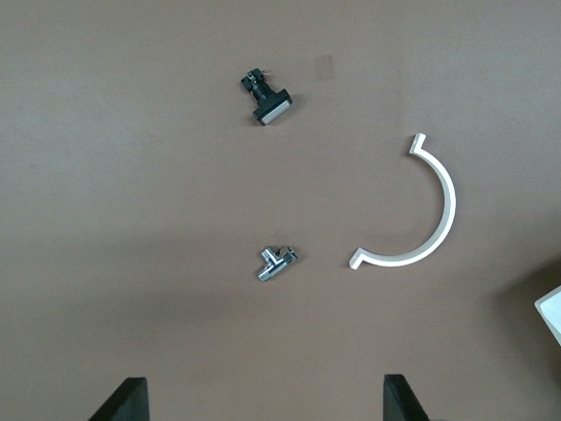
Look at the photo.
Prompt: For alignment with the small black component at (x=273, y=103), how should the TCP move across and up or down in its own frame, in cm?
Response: It's 1.5 cm left and 19.4 cm up.

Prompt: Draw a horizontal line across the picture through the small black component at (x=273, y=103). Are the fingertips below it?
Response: Yes.

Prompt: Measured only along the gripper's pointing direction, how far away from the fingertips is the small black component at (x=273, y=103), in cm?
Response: Still 34.8 cm.

